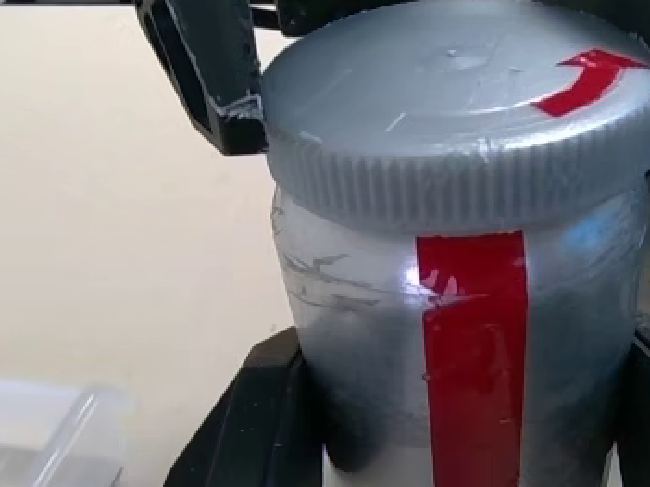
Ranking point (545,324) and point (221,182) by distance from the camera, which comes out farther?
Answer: point (221,182)
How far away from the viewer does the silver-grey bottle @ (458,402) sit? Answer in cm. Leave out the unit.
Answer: 8.8
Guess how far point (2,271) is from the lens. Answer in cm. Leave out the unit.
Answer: 36.9
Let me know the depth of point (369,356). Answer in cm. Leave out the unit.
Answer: 8.9
